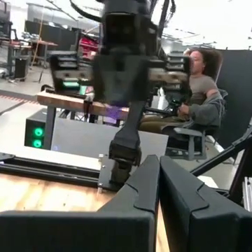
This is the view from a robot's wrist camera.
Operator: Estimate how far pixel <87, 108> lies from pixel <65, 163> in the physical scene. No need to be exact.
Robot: Approximately 94 centimetres
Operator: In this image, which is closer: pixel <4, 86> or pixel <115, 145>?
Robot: Pixel <115, 145>
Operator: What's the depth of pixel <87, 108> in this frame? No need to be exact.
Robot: Approximately 163 centimetres
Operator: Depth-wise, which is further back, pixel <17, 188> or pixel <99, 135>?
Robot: Pixel <99, 135>
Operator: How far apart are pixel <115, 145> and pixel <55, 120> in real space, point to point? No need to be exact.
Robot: Approximately 108 centimetres
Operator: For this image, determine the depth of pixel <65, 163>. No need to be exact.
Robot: Approximately 72 centimetres
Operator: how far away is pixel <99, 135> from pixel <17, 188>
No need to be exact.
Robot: Approximately 100 centimetres
